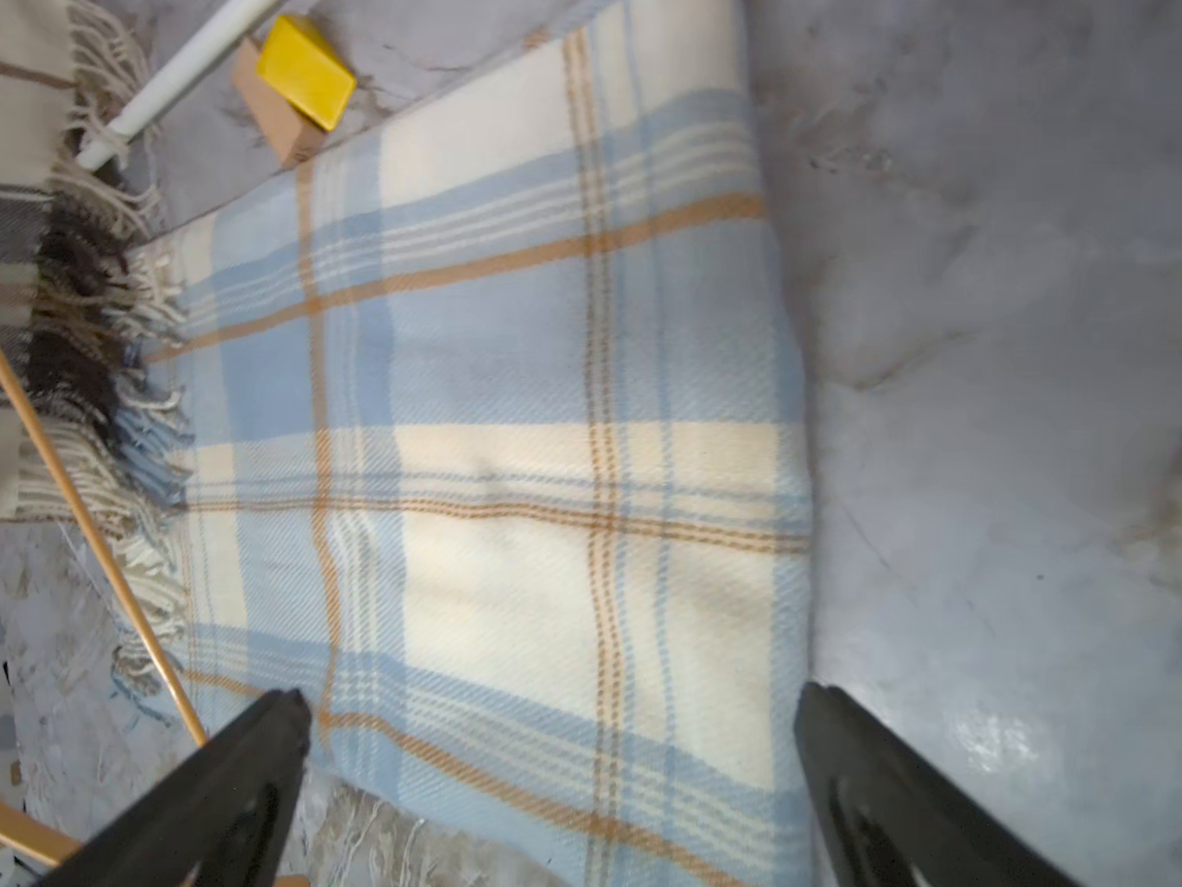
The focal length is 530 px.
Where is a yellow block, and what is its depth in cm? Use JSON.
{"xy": [298, 65], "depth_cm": 25.8}
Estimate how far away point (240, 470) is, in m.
0.308
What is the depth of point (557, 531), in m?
0.200
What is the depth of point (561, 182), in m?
0.191
